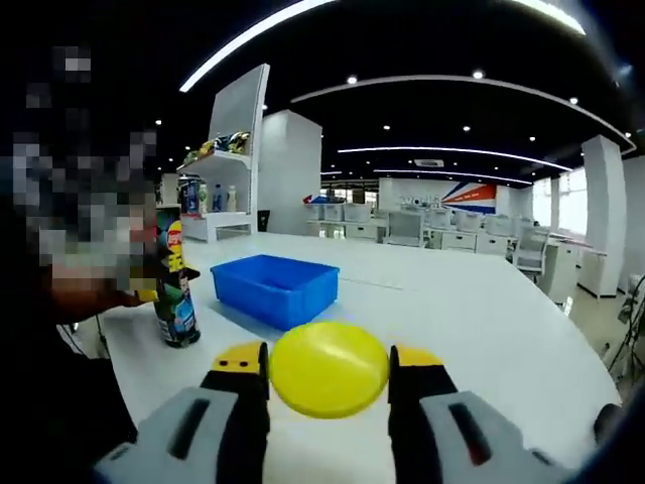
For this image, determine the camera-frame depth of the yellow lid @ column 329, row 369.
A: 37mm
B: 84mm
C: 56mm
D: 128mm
B
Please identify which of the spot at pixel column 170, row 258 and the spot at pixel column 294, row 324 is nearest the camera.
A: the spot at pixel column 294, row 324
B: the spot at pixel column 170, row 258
B
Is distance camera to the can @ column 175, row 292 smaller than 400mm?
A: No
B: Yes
B
